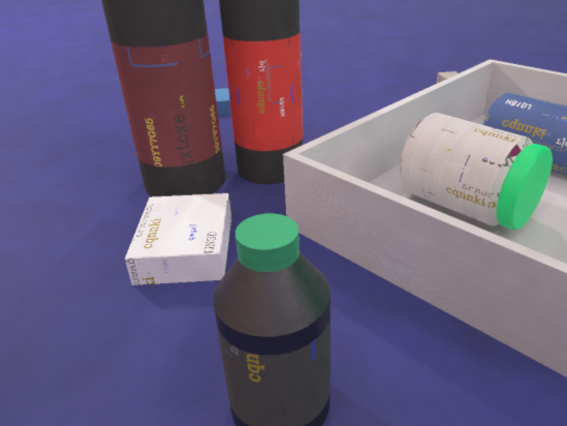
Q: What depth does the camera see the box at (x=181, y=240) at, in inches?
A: ~15.9 inches
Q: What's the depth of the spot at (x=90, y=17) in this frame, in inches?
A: ~53.5 inches
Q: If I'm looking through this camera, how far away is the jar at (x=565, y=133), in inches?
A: ~18.9 inches
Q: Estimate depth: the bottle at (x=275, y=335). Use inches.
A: ~9.1 inches
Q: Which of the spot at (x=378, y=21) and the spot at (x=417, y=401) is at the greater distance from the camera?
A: the spot at (x=378, y=21)
